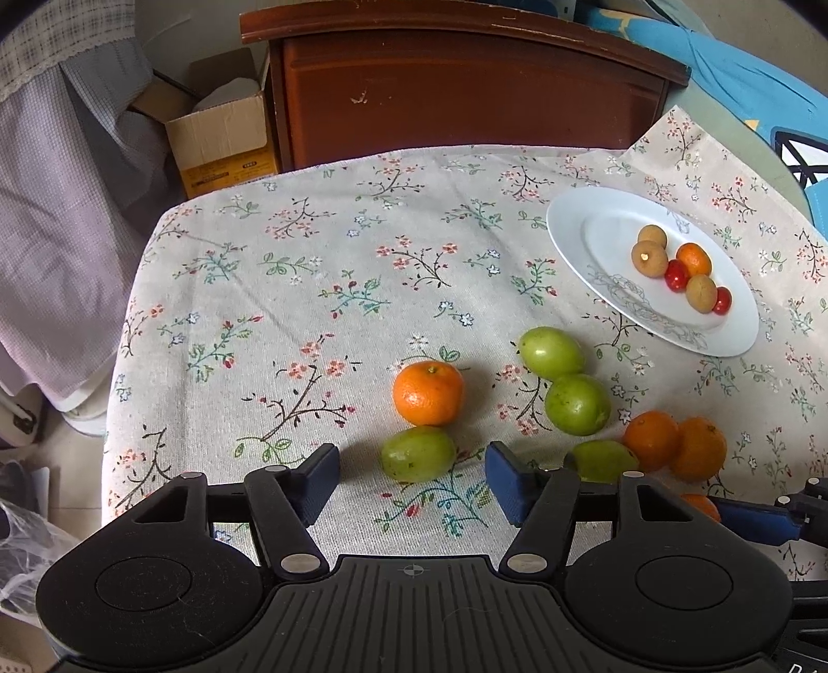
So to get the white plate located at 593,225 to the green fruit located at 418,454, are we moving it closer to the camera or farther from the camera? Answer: closer
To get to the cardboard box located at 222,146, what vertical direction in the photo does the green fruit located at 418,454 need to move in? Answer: up
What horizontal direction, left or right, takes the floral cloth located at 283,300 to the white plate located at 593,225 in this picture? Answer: right
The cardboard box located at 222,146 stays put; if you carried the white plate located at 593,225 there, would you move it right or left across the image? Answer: left
